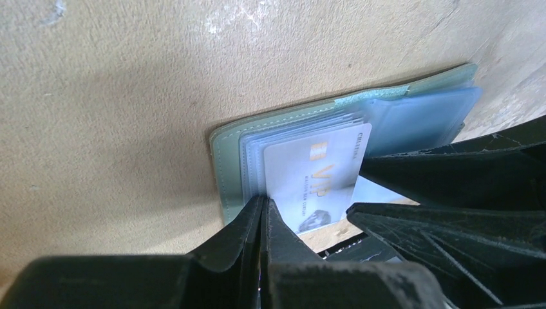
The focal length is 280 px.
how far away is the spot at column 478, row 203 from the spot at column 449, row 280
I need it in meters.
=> My estimate is 0.052 m.
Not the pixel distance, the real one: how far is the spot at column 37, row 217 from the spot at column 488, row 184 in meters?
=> Just about 0.213 m.
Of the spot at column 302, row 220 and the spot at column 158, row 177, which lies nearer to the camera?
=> the spot at column 158, row 177
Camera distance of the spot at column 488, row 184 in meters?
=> It's about 0.152 m away.
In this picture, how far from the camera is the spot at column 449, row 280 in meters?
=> 0.142 m, roughly.
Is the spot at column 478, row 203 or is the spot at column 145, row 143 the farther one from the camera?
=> The spot at column 478, row 203, by depth.
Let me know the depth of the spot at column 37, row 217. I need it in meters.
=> About 0.103 m from the camera.
